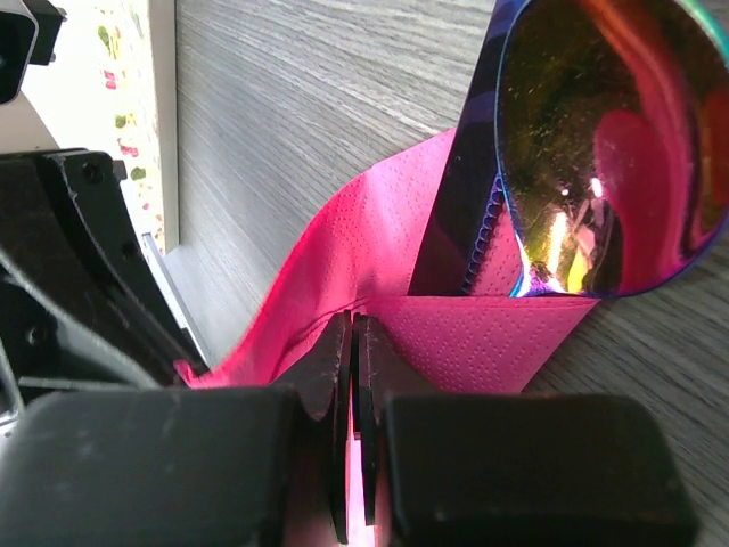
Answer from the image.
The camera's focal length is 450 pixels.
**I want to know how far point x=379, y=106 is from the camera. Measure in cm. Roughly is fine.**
12 cm.

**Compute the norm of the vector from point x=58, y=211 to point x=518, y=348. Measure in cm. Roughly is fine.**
16 cm.

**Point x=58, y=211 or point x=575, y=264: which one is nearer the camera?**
Point x=575, y=264.

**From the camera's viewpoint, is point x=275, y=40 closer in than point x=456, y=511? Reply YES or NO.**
NO.

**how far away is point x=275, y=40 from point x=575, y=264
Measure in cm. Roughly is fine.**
14 cm.

